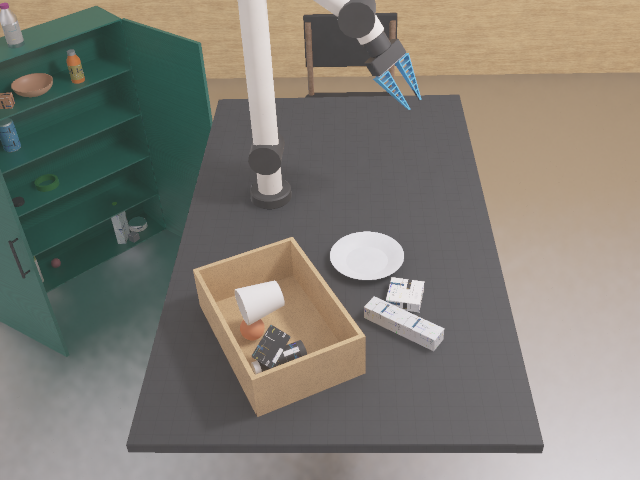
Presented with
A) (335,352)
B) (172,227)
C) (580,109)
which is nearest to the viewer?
(335,352)

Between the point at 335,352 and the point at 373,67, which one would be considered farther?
the point at 373,67

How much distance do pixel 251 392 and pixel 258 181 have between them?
75.4 centimetres

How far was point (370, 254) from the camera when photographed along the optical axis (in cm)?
196.8

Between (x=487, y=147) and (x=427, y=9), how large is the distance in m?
0.980

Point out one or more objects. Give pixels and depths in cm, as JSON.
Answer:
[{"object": "card", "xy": [271, 346], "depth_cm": 164.9}, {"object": "plate", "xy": [367, 255], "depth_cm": 196.5}]

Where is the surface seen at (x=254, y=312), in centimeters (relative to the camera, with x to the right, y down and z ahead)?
(-14.6, 16.2, 166.2)

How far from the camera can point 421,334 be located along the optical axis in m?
1.697

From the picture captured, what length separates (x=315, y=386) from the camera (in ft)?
5.278

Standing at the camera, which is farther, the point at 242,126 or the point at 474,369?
the point at 242,126

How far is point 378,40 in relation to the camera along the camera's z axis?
184.5 cm

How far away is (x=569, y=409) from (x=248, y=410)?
1508 mm

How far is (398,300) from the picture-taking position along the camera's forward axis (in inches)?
70.75

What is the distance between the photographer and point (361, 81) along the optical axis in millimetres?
4619

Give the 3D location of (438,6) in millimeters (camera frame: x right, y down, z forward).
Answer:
(694, -1368, 4365)

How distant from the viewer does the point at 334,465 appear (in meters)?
2.516

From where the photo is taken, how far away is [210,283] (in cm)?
180.8

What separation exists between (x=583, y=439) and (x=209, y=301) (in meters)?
1.545
